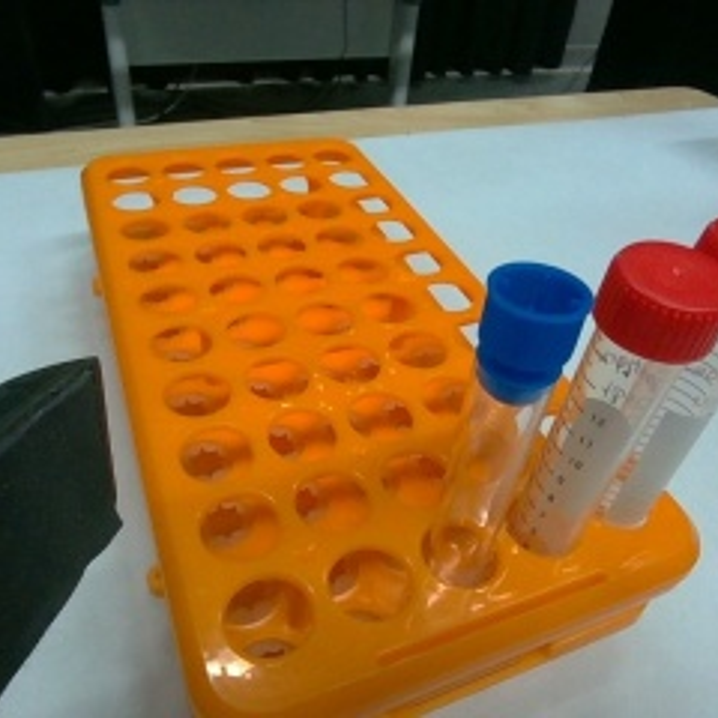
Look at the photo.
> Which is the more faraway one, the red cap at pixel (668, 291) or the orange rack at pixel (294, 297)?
the orange rack
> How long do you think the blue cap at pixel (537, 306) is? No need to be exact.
about 0.02 meters
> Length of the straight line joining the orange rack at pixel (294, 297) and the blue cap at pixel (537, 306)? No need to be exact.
about 0.12 meters
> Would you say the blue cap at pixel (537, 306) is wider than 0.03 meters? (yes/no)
no
